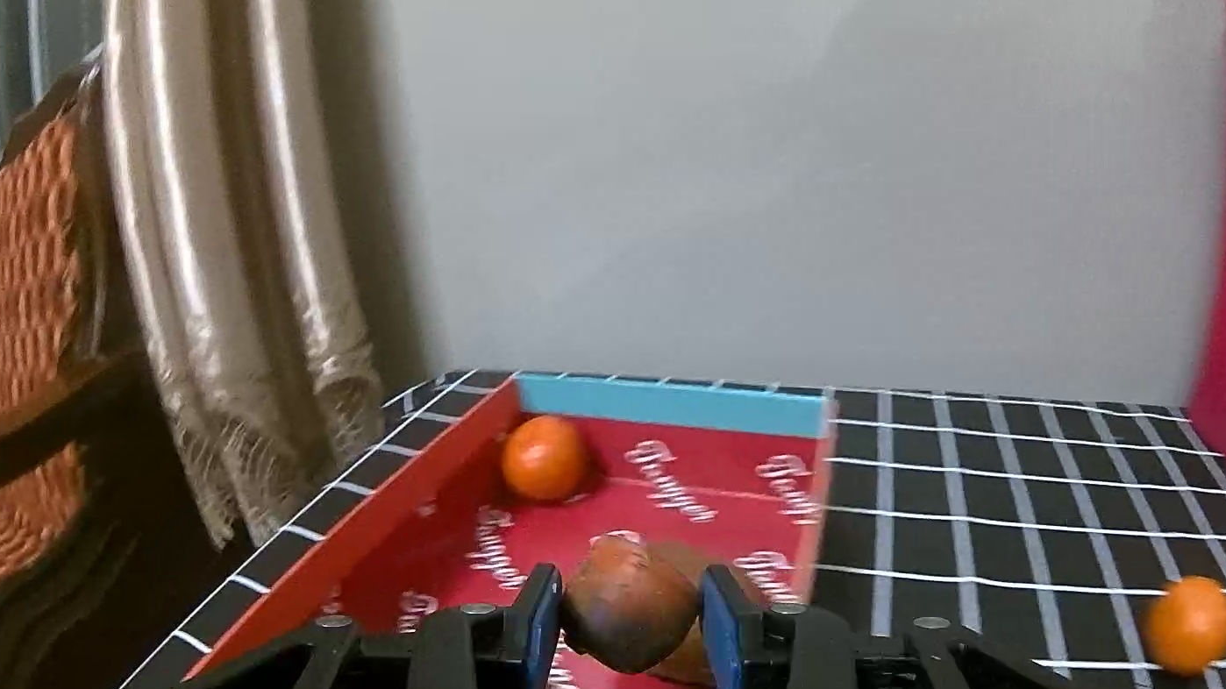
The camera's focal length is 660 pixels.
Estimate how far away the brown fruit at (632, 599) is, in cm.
13.9
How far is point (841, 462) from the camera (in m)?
0.353
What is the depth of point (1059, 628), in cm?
22.1
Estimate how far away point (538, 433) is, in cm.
32.5
